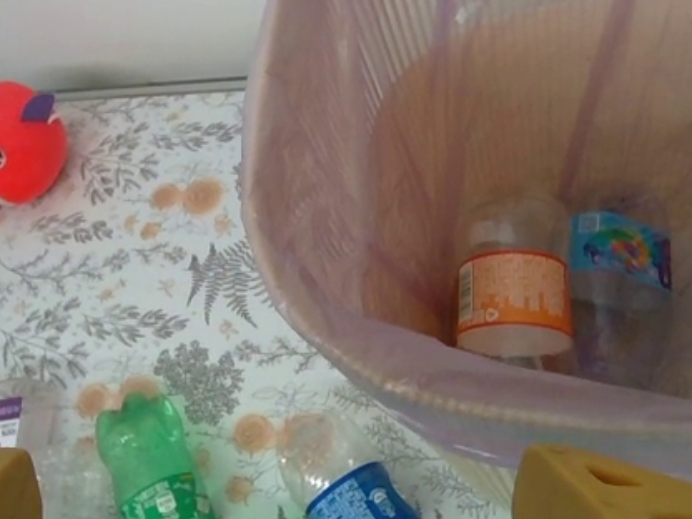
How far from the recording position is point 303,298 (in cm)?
16.6

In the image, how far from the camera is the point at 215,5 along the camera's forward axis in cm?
61.5

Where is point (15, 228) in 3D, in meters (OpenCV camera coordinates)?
(-0.342, -0.032, 0.644)

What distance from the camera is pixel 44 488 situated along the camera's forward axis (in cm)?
49.5

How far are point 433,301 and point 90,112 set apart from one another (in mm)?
489

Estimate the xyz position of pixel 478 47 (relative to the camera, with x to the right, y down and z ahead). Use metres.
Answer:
(0.067, -0.109, 0.344)

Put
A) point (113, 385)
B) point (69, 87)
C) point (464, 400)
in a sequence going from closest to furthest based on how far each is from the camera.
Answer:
point (464, 400), point (113, 385), point (69, 87)

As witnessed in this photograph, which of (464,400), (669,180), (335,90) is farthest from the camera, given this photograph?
(669,180)

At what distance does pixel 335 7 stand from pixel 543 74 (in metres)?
0.158

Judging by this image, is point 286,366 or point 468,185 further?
point 286,366

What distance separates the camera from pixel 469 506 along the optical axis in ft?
1.375

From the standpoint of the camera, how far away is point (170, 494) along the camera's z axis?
40.9 cm

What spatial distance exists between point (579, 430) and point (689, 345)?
307mm

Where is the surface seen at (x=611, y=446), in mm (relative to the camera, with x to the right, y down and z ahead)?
(55, 39, 144)

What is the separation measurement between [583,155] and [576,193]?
0.125 ft

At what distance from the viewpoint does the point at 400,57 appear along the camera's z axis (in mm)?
311

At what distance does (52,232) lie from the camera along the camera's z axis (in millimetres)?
627

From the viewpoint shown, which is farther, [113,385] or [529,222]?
[113,385]

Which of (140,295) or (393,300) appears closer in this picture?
(393,300)

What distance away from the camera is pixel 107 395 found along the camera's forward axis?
0.523 m

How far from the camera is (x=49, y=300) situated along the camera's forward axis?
1.924 feet

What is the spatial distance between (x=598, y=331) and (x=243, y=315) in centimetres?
26.0
